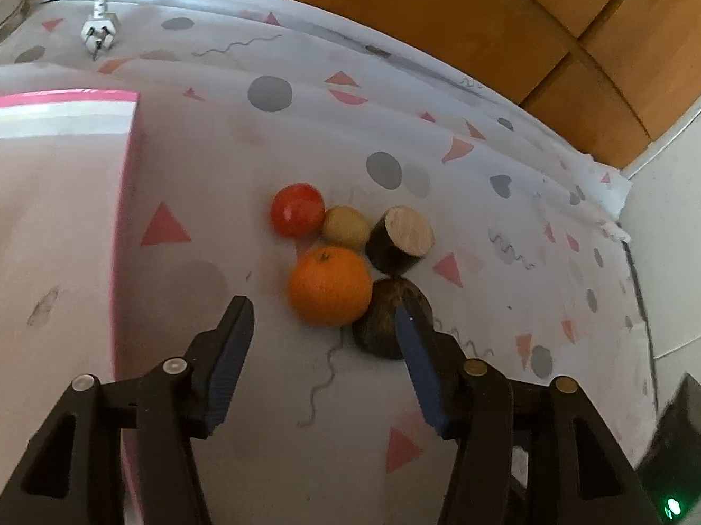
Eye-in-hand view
Please report the distance between the lens and the small tan fruit near x=346, y=226.
17.3 cm
How wide is the red tomato near x=297, y=209, so I know how far to open the claw?
2.9 cm
I want to know how far the red tomato near x=297, y=209 is from the camera.
16.4 cm
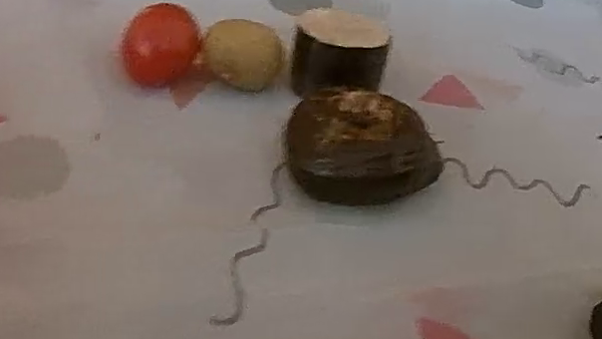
Please report the distance between the lens and the dark cylinder near x=341, y=49.
19.9 cm
How wide is the tan round fruit near x=241, y=54, so I know how far to open the claw?
2.9 cm
I want to know how far the tan round fruit near x=241, y=54 is from the camera.
19.8 cm
